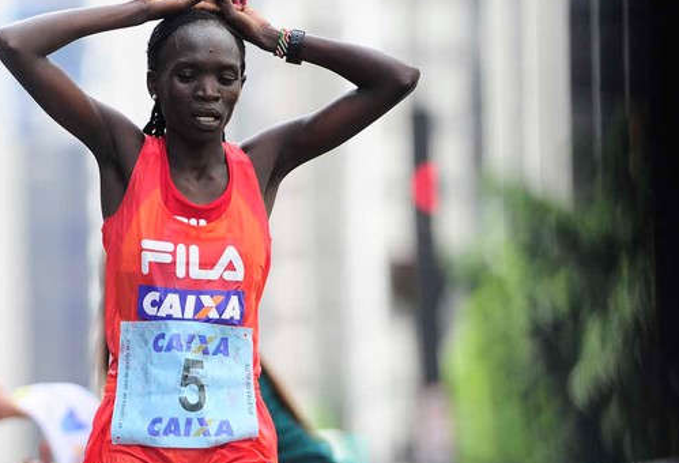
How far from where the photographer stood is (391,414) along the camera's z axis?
7871 cm

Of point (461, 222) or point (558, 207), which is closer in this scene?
point (558, 207)

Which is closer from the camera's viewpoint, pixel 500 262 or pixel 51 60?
pixel 51 60

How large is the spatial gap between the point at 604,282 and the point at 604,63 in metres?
21.9

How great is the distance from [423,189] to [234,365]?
30.5ft

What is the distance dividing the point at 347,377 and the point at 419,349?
63.7 meters

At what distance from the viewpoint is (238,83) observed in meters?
3.69

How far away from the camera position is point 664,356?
493 centimetres

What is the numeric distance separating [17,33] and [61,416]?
1456 mm

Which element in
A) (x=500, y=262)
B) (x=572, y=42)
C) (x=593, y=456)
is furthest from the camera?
(x=572, y=42)

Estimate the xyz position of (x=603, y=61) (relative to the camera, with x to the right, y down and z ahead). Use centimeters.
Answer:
(635, -407, 4567)

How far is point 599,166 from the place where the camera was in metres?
28.0

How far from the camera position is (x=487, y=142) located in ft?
232

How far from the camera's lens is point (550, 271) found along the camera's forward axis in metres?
24.0

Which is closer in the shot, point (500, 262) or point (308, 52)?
point (308, 52)

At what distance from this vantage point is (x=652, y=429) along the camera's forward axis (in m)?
5.40

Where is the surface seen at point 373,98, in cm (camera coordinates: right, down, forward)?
(7, -27, 385)

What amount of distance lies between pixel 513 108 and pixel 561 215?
38.4m

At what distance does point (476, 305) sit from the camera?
28607 millimetres

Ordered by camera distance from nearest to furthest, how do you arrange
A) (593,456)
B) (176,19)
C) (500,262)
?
1. (176,19)
2. (593,456)
3. (500,262)

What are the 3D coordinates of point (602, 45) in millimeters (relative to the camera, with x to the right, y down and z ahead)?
(6148, -4350, 44477)

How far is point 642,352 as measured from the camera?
5.87 m

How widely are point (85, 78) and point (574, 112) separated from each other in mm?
15547
